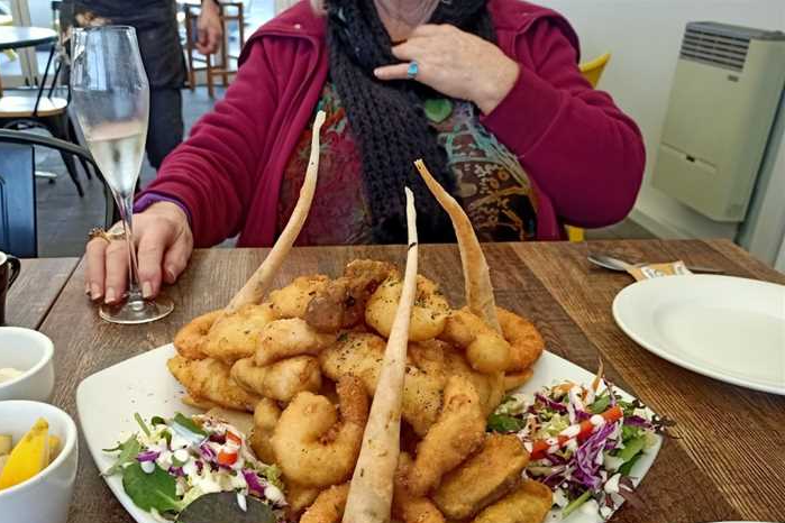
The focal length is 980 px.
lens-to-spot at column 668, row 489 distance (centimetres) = 57.4
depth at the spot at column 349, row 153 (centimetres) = 109.9
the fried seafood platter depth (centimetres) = 48.6
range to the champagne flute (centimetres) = 79.3
